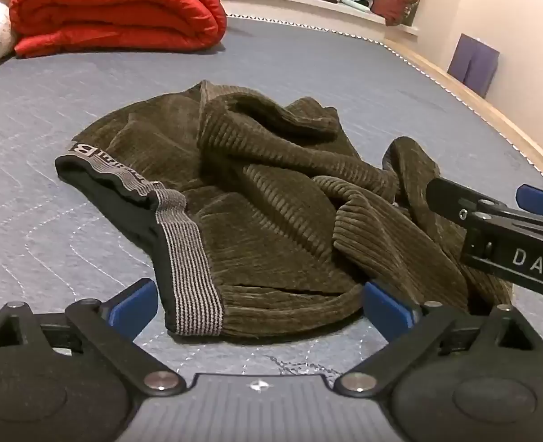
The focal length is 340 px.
Camera distance of the grey bed at column 2, row 136 in millimetres?
398

How far from the grey bed at column 2, row 136 is pixel column 480, row 79 in millimetres?
1650

Camera-to-pixel column 264, row 12 range in millimetres?
1242

Pick the nearer of pixel column 224, row 401 and pixel column 426, row 231.
pixel column 224, row 401

Need to know how much deeper pixel column 480, row 79 is than pixel column 225, row 243. Measure in millimetres.
885

